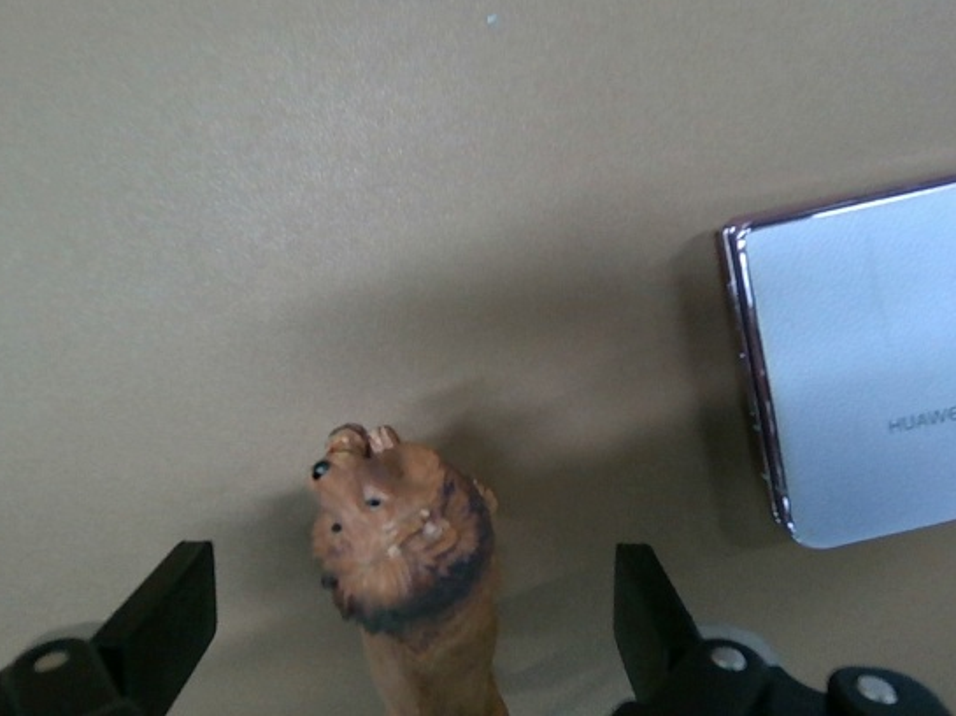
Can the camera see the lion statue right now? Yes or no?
yes
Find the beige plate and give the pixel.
beige plate not visible
